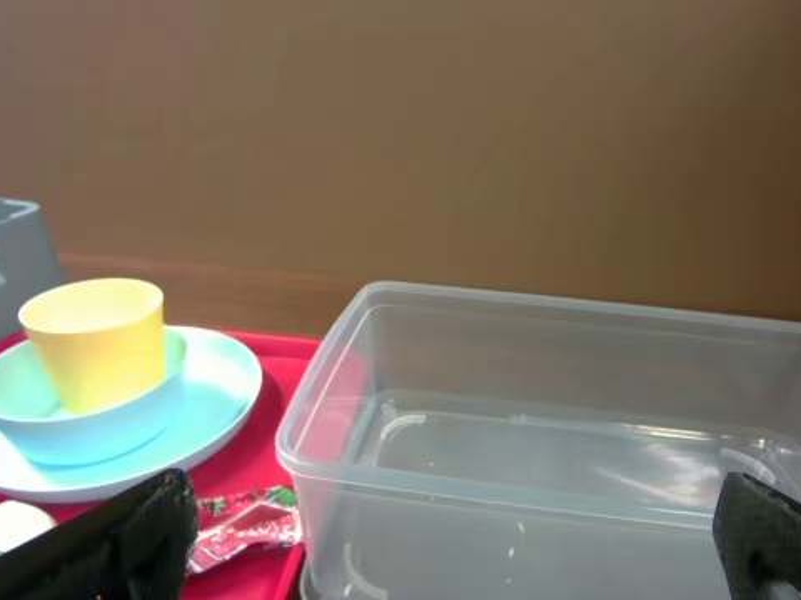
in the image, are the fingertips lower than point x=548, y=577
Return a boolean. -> false
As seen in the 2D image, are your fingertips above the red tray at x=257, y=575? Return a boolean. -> true
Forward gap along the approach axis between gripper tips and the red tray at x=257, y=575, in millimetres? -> 115 millimetres
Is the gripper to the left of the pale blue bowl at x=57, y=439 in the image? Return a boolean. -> false
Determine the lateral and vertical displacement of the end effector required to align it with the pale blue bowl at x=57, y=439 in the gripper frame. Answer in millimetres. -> left: 225 millimetres / down: 126 millimetres
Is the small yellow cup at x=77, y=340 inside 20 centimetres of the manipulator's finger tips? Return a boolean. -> false
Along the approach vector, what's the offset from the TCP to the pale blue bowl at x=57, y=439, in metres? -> 0.167 metres
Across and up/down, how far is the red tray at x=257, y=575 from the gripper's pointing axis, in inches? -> left: 3.9 inches / down: 6.6 inches
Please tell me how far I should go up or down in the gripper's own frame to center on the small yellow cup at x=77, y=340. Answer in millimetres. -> down: 80 millimetres
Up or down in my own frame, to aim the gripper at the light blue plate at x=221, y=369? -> down
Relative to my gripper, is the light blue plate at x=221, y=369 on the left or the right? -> left
